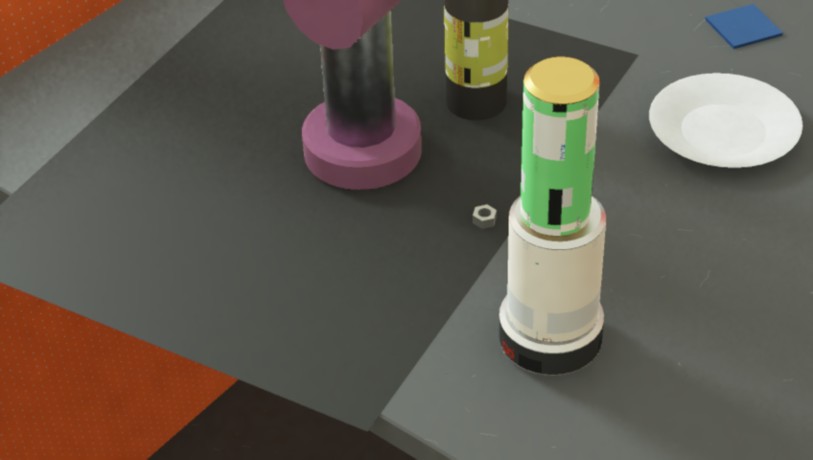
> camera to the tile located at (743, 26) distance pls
1.59 meters.
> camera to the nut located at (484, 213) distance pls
1.39 meters.
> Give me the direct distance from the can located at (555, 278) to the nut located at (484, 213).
0.23 meters.
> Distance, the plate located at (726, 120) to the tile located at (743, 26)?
0.16 meters.
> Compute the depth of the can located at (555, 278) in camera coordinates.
1.17 meters.
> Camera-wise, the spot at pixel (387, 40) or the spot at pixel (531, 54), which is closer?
The spot at pixel (387, 40).
